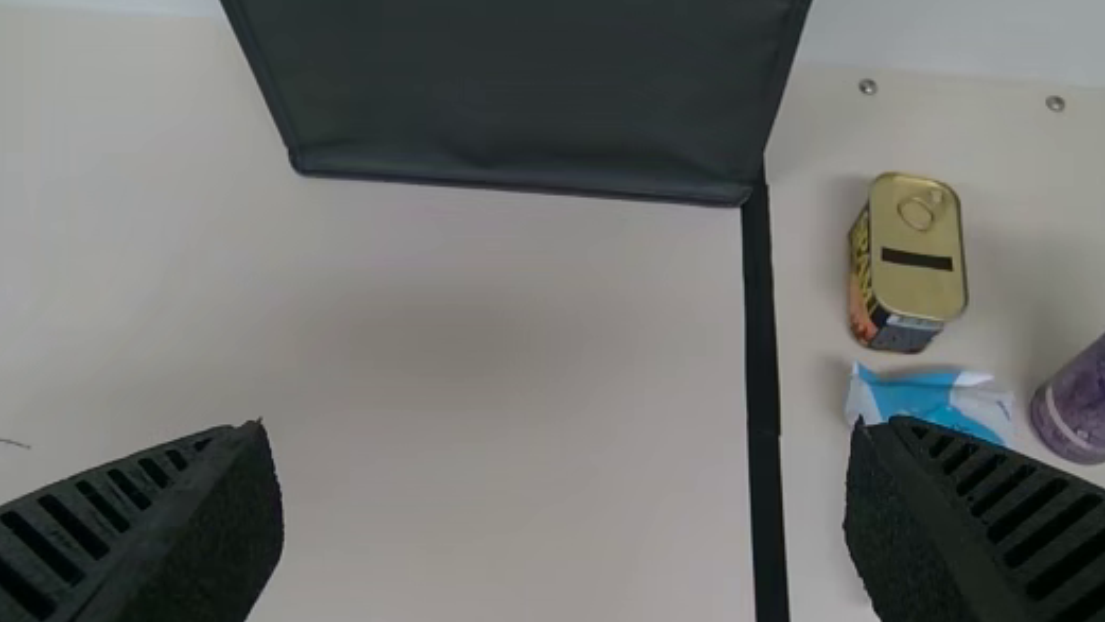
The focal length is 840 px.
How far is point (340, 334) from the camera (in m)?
0.479
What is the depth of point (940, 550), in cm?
8.5
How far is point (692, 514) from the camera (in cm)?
44.9
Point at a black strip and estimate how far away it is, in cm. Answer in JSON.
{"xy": [760, 317], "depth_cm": 50.5}
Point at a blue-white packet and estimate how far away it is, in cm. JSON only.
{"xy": [957, 400], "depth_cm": 43.8}
